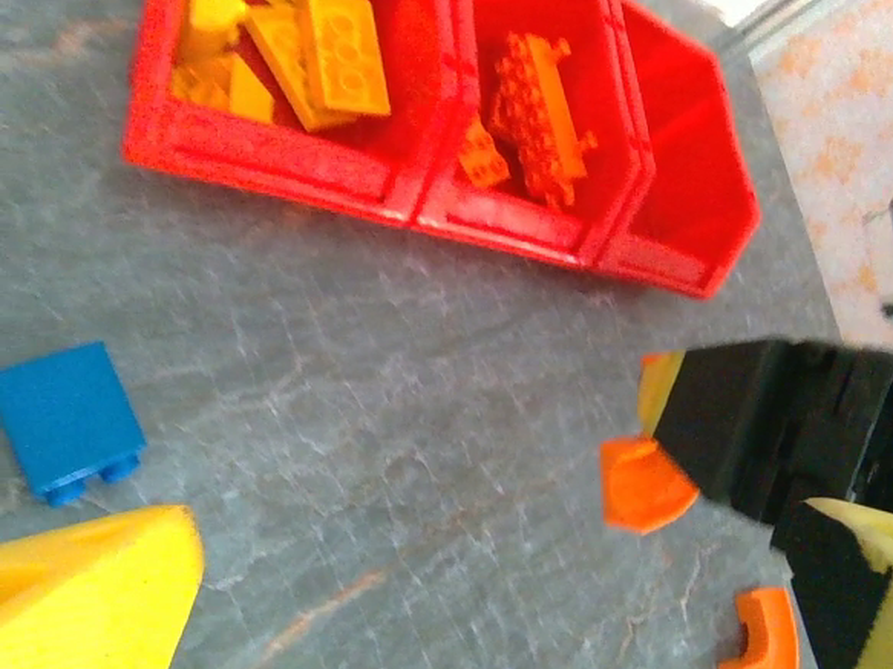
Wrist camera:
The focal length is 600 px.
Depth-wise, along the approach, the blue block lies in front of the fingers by 8cm.
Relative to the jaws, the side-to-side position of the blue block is 13cm to the left.
